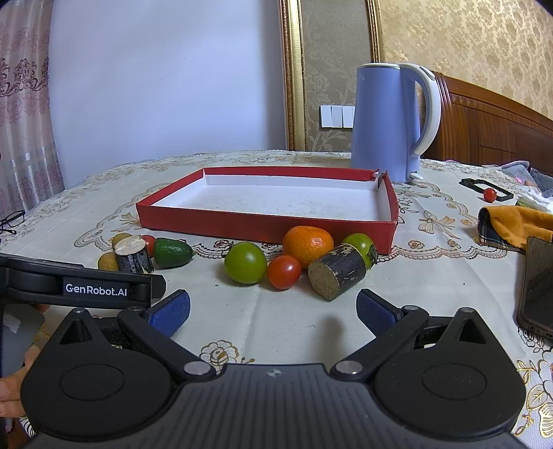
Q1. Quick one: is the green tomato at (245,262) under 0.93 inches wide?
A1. No

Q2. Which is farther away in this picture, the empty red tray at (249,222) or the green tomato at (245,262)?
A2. The empty red tray is the farther one.

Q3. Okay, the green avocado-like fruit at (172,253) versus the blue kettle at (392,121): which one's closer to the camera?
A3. The green avocado-like fruit, it seems.

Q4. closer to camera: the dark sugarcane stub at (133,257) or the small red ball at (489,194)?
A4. Going with the dark sugarcane stub.

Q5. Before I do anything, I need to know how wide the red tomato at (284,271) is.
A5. Maybe 1.1 inches.

